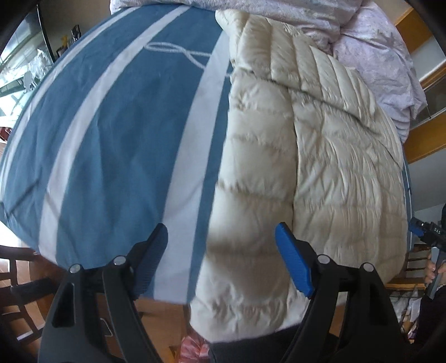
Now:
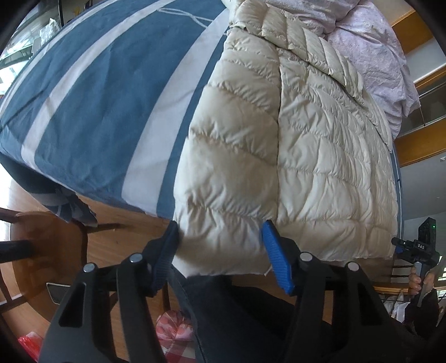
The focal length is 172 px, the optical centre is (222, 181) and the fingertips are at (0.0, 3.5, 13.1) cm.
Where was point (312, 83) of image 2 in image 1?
[327, 131]
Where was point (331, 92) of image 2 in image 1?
[346, 134]
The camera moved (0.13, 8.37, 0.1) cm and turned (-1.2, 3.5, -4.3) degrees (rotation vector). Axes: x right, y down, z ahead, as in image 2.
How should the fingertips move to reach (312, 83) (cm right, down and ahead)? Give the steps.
Same point in image 1: (327, 131)
Lens distortion: too large to triangulate
Depth by eye ≈ 19.3 cm
Right of the camera ≈ 13.0 cm
Down from the camera ≈ -14.2 cm
From the fingertips = (right, down, depth) − fingertips = (13.0, -14.2, 19.3) − (0.0, 3.5, 13.1) = (13.0, -17.7, 6.2) cm
Between the fingers? no
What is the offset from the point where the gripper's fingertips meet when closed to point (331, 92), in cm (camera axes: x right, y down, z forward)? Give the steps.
Same point in image 1: (346, 134)
Lens distortion: too large to triangulate
Depth by eye ≈ 20.7 cm
Right of the camera ≈ 17.5 cm
Down from the camera ≈ -14.2 cm
From the fingertips = (right, down, depth) − fingertips = (17.5, -14.2, 20.7) − (0.0, 3.5, 13.1) = (17.5, -17.7, 7.6) cm
Between the fingers? no
